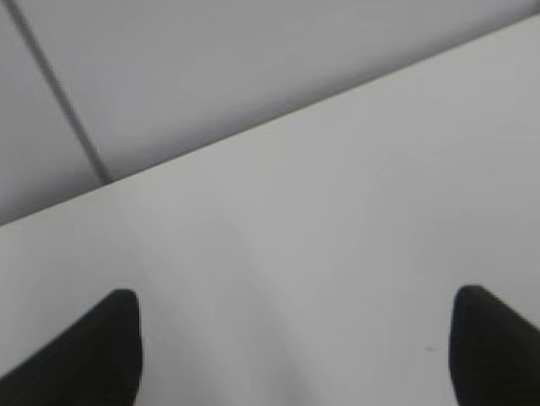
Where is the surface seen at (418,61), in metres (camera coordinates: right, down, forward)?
(0.131, -0.123, 0.463)

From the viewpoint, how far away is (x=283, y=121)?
1.386 feet

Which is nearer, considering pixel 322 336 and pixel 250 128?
pixel 322 336

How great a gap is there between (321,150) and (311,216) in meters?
0.058

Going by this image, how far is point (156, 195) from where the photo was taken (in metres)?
0.391

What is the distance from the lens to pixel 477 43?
0.454 meters

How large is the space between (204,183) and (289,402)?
16.2 cm

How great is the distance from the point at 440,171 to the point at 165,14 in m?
0.218

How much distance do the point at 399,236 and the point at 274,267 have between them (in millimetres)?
85

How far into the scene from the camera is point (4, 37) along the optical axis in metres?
0.317

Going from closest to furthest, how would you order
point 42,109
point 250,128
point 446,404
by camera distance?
point 446,404, point 42,109, point 250,128

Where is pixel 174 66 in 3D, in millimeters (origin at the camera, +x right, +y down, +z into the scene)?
(-68, -97, 380)

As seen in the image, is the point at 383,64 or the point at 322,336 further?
the point at 383,64

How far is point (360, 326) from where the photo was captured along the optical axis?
32.6 cm

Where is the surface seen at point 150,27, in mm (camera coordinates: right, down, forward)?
(-78, -115, 350)

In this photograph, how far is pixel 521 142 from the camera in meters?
0.392

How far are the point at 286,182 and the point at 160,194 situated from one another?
0.091 metres

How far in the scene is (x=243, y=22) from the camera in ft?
1.236

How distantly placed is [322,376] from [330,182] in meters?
0.135

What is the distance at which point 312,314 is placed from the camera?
1.090 feet

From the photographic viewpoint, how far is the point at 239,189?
0.389 metres

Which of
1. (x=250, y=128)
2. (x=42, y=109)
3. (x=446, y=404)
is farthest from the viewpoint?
(x=250, y=128)

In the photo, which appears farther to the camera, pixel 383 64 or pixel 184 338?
pixel 383 64
